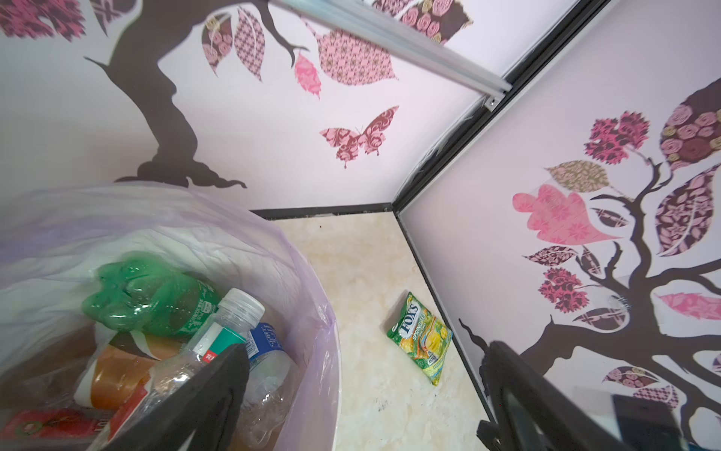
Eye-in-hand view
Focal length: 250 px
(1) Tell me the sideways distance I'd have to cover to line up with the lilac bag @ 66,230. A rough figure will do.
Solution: Left 23 centimetres
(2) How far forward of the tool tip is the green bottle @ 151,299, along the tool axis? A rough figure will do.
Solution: 12 centimetres
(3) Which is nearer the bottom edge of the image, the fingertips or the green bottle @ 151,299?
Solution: The fingertips
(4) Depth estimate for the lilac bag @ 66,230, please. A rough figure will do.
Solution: 20 centimetres
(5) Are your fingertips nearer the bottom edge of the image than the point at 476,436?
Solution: No
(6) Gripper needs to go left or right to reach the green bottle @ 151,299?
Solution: Left
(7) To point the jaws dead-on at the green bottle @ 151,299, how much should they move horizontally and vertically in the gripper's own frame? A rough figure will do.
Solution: Left 20 centimetres and down 9 centimetres
